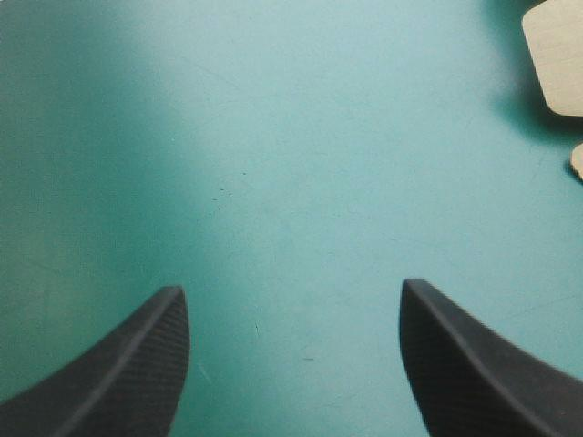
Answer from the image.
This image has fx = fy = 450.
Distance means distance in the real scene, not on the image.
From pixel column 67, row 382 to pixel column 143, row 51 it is 22 in.
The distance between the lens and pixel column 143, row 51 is 23 in.
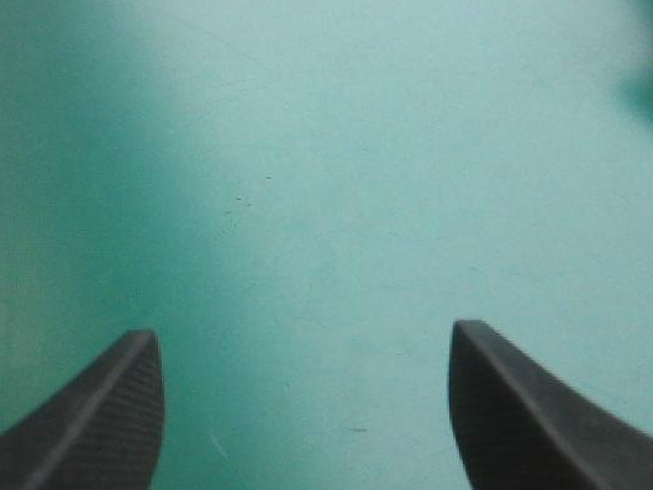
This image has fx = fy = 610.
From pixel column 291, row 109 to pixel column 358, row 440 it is 10 in.
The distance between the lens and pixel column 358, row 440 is 15 in.
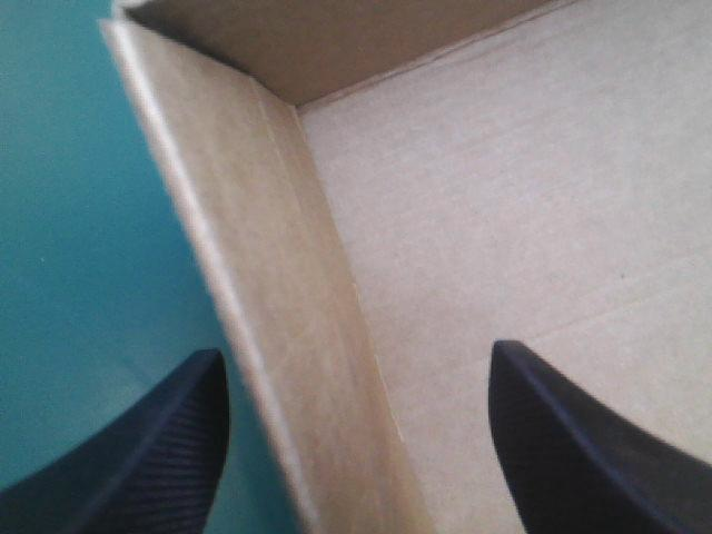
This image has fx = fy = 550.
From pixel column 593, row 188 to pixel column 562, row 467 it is 5 in.
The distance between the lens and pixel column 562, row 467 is 3 in.
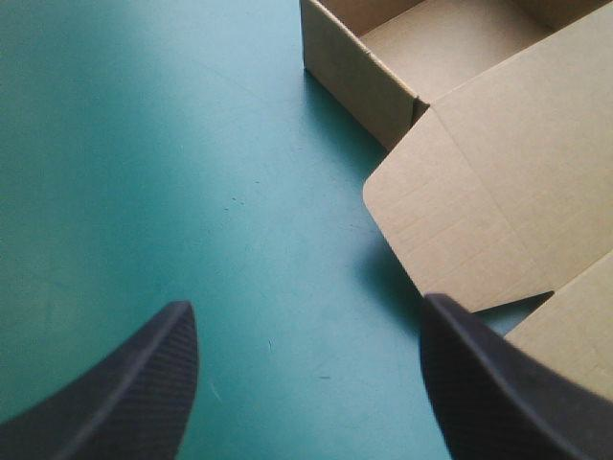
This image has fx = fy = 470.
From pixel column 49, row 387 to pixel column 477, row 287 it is 13 in.
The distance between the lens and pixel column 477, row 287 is 14 in.
